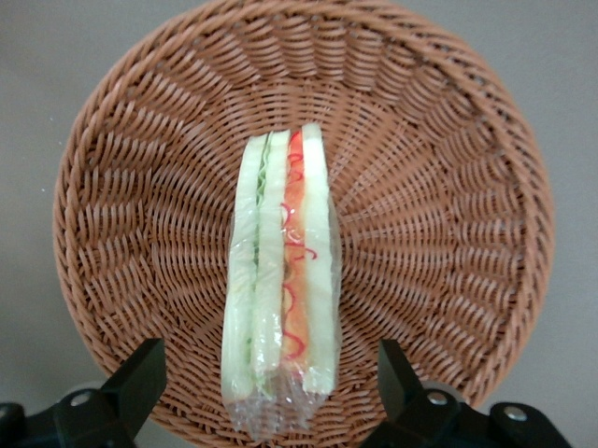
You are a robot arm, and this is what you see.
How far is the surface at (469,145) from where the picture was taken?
210mm

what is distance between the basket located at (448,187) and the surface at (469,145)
37mm

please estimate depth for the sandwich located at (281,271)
166mm

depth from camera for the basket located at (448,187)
241mm

